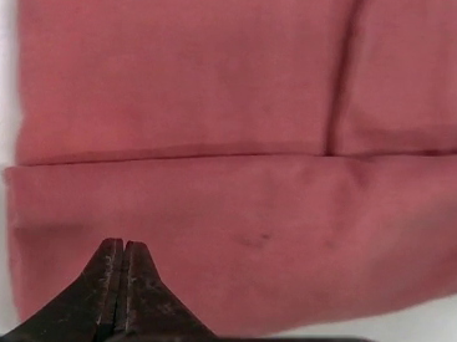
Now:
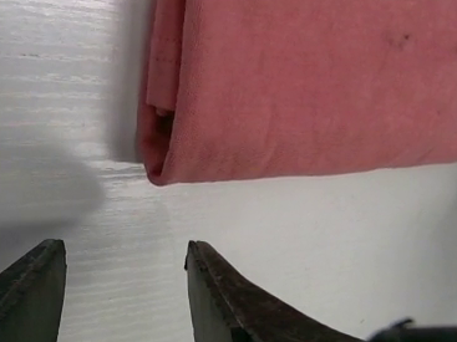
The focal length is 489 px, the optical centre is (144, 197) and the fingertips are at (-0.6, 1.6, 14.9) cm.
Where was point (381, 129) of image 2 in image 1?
[246, 321]
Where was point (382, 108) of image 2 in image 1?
[243, 304]
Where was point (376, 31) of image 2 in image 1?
[225, 236]
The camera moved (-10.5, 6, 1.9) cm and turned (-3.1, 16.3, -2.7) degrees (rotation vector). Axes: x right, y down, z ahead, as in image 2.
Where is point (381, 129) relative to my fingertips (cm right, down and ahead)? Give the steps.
In image 1: (246, 321)
Lens distortion: small
Corrected for the turn = (246, 321) rotated by (3.1, -16.3, 2.7) degrees = (100, 293)
Disparity in x = 100 − 381 = -281 px
Pixels from centre = 100 − 144 = -44 px
Depth = (focal length × move right − pixels from centre × move ahead) ÷ disparity = (489 × (-10.5) − (-44) × 1.9) ÷ (-281) = (-5134.5 − (-83.6)) ÷ (-281) = -5050.9 ÷ (-281) = 18.0 cm
Right of the camera = (x − centre x) × depth ÷ focal length = (381 − 144) × 18.0 ÷ 489 = 8.7 cm
Down from the camera = (y − centre y) × depth ÷ focal length = (129 − 197) × 18.0 ÷ 489 = -2.5 cm
Offset = (right, down, depth) − fingertips = (8.7, -2.5, 18.0) − (-0.6, 1.6, 14.9) = (9.3, -4.1, 3.1) cm
Would the fingertips close on that exact spot? no
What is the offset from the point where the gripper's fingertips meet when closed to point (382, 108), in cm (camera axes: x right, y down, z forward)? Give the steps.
In image 1: (243, 304)
Lens distortion: small
Corrected for the turn = (243, 304) rotated by (3.1, -16.3, 2.7) degrees = (98, 276)
Disparity in x = 98 − 382 = -284 px
Pixels from centre = 98 − 144 = -46 px
Depth = (focal length × move right − pixels from centre × move ahead) ÷ disparity = (489 × (-10.5) − (-46) × 1.9) ÷ (-284) = (-5134.5 − (-87.4)) ÷ (-284) = -5047.1 ÷ (-284) = 17.8 cm
Right of the camera = (x − centre x) × depth ÷ focal length = (382 − 144) × 17.8 ÷ 489 = 8.7 cm
Down from the camera = (y − centre y) × depth ÷ focal length = (108 − 197) × 17.8 ÷ 489 = -3.2 cm
Offset = (right, down, depth) − fingertips = (8.7, -3.2, 17.8) − (-0.6, 1.6, 14.9) = (9.3, -4.8, 2.9) cm
Would the fingertips close on that exact spot? no
